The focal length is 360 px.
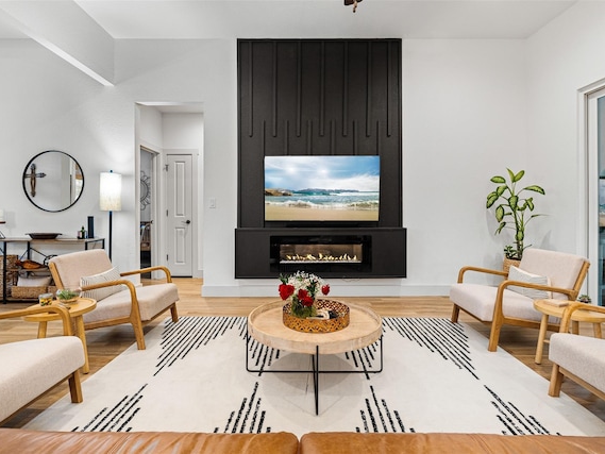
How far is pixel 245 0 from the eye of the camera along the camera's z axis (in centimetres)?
391

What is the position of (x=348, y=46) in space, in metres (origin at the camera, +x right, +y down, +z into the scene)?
(0.61, -2.41, 4.75)

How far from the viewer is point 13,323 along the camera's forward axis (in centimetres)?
358

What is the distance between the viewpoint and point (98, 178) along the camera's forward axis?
482 cm

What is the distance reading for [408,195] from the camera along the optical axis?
16.0 feet

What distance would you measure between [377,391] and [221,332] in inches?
65.3

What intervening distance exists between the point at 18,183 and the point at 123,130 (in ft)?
5.18

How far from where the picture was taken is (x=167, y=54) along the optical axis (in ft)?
15.8

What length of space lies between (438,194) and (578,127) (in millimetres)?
1653

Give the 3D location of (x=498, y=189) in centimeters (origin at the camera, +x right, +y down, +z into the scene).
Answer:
(250, -48, 456)

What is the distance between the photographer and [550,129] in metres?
4.42

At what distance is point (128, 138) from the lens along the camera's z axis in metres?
4.81

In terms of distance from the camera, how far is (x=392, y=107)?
481 centimetres

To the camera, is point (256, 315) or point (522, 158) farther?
point (522, 158)

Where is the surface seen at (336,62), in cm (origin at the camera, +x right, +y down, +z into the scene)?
(46, -221, 476)

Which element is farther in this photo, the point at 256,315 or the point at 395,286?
the point at 395,286

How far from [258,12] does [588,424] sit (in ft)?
15.3

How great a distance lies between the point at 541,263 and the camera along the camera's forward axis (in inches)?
125

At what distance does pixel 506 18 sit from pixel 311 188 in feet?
10.3

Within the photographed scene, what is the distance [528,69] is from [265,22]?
3.56m

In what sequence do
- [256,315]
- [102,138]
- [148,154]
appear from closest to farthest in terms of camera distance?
[256,315] → [102,138] → [148,154]

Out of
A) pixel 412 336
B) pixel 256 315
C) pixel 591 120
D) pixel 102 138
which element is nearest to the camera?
pixel 256 315

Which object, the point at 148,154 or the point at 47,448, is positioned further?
the point at 148,154
